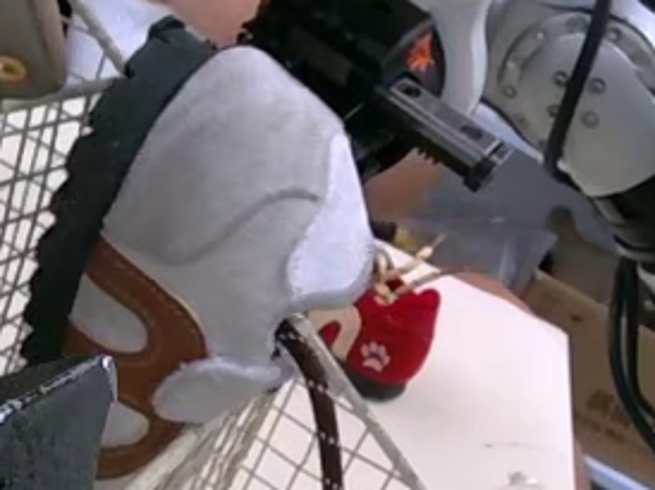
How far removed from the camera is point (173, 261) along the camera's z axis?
19.0 cm

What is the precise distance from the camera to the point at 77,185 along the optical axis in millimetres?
190

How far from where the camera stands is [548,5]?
0.31 m

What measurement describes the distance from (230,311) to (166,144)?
0.116 ft

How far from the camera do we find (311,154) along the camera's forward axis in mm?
192

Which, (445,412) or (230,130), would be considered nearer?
(230,130)

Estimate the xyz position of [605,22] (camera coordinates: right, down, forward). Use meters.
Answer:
(0.087, -0.069, 0.297)

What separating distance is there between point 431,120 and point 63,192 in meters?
0.10

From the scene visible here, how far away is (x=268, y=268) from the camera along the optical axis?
0.617 ft

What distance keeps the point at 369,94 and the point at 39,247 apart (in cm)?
9.4

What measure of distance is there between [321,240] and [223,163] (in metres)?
0.03

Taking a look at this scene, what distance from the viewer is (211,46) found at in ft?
0.65

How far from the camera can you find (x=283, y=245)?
7.40 inches

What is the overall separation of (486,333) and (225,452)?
1.420 feet

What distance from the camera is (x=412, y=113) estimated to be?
24.3cm

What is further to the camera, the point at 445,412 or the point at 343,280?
the point at 445,412

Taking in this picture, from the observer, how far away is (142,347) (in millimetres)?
194

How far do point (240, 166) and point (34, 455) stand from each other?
0.375 feet

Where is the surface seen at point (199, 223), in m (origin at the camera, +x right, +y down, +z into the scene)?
(-0.025, -0.004, 0.187)

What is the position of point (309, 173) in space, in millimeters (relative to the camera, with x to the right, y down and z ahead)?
(-4, -14, 191)
